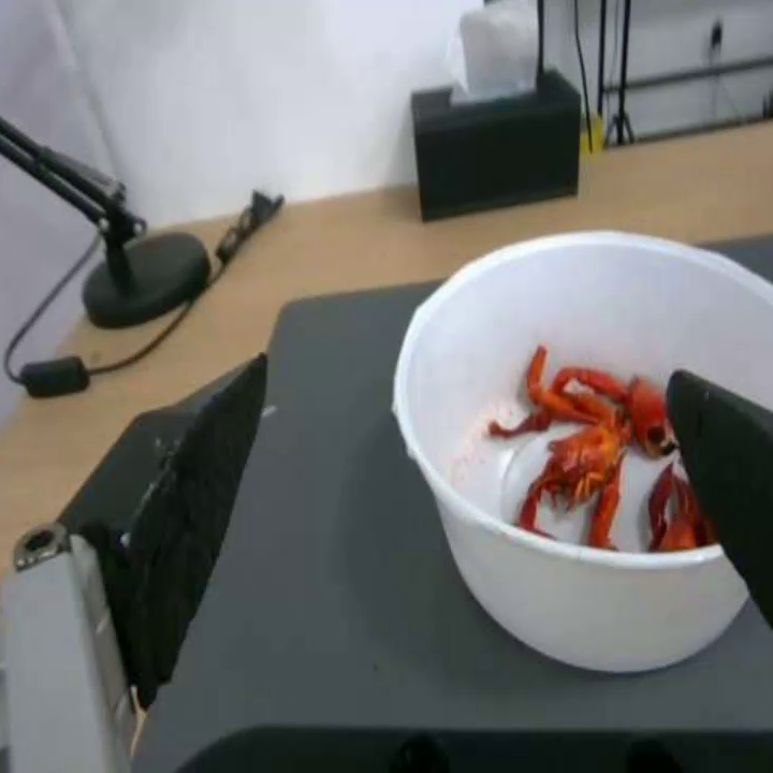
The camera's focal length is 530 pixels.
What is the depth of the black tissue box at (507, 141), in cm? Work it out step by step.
Real span ≈ 19.4 cm
Edges: (415, 157), (578, 130)
Span in pixels = √((578 - 415)² + (157 - 130)²) = 165 px
Depth = focal length · real span / span in pixels = 530 · 19.4 / 165 = 62.3 cm
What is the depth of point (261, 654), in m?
0.305
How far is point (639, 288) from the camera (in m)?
0.366
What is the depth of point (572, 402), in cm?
37.5
